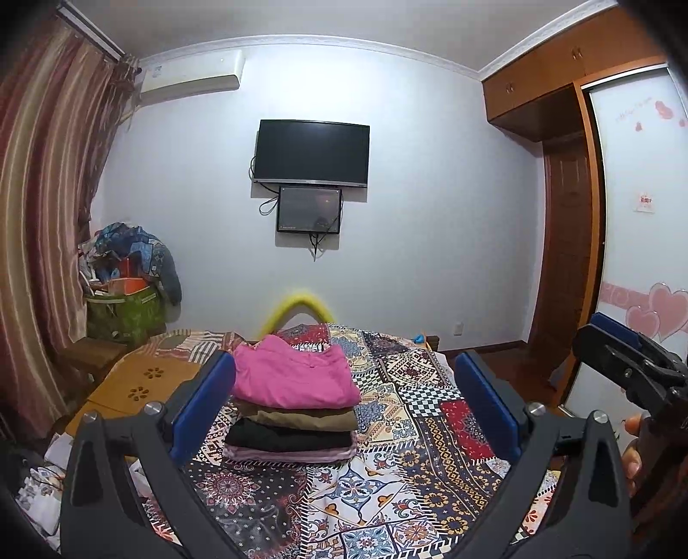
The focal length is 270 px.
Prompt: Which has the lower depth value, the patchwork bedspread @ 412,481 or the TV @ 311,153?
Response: the patchwork bedspread

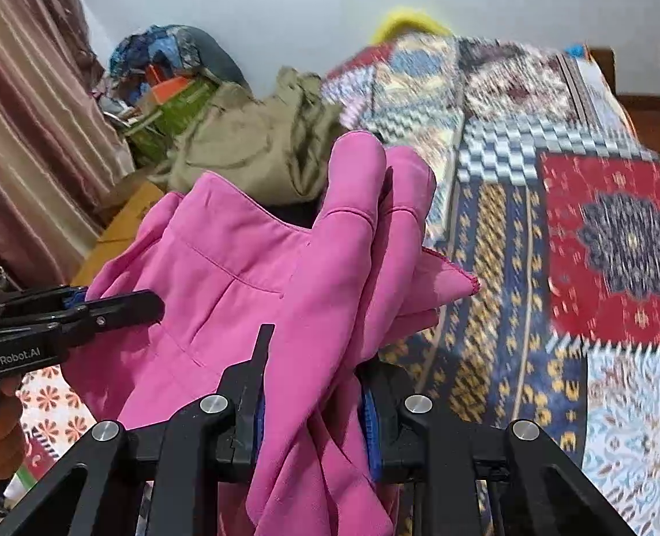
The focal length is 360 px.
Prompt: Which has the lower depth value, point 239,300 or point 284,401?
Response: point 284,401

